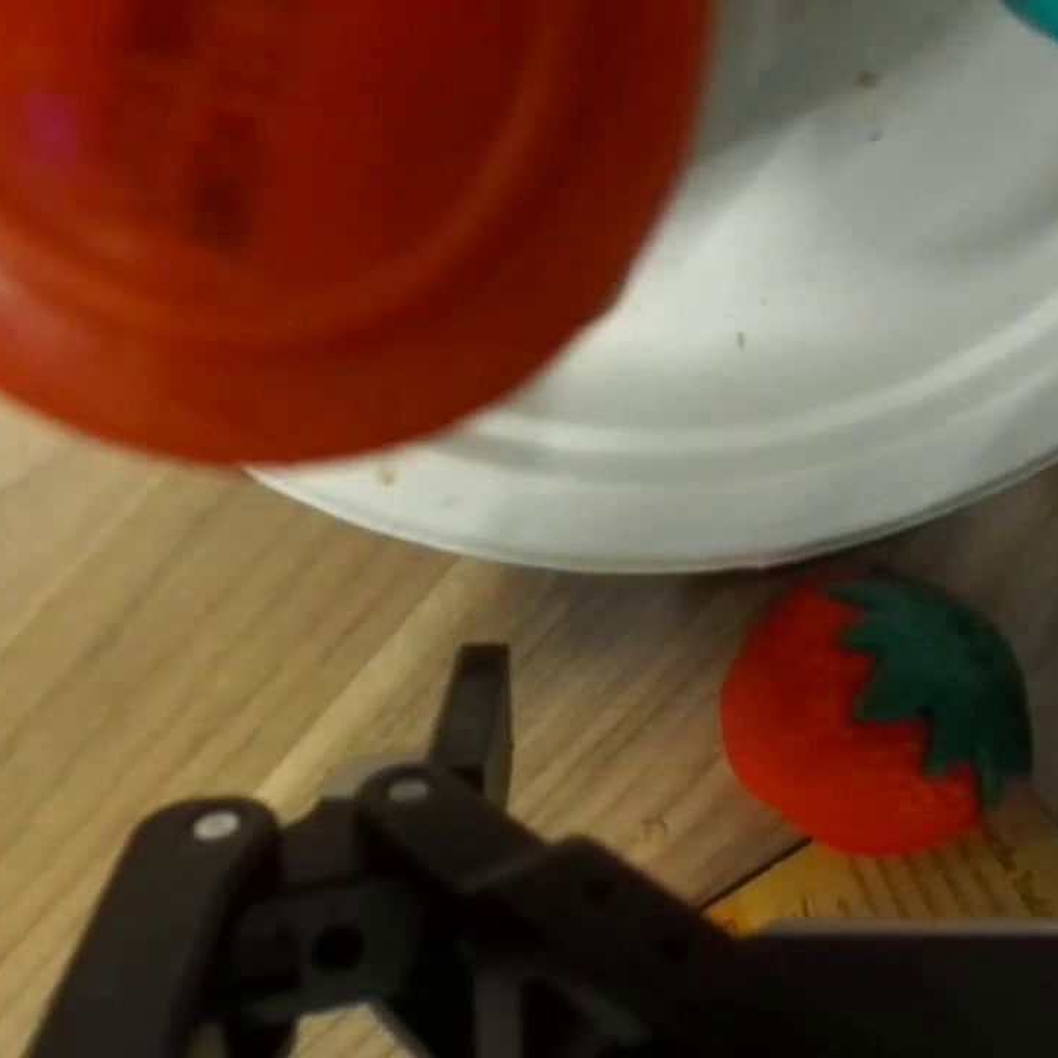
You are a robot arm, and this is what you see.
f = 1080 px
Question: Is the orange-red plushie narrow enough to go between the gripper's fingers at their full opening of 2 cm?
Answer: no

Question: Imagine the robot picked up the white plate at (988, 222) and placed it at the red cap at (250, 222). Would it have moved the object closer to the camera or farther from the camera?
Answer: closer

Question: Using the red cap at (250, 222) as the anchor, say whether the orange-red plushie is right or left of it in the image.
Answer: right

